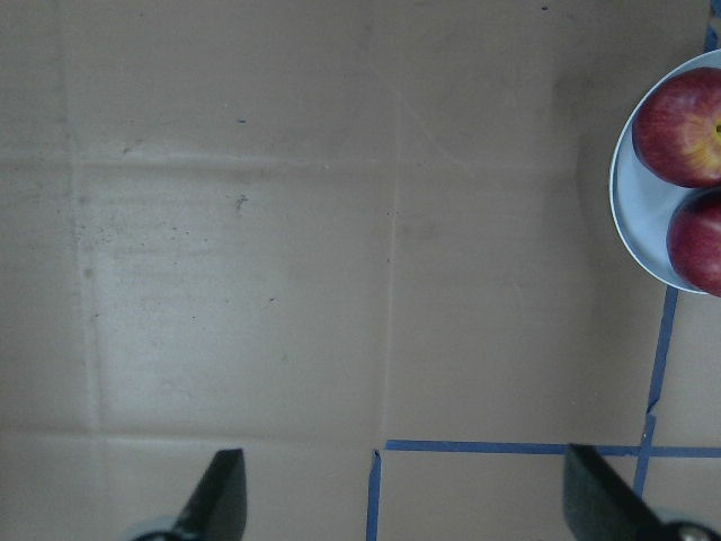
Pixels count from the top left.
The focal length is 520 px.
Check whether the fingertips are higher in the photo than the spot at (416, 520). yes
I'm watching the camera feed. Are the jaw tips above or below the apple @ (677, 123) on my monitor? below
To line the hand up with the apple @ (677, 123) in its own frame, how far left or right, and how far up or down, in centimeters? 19.0cm right and 13.2cm up
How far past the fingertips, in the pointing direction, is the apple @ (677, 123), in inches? 7.6in
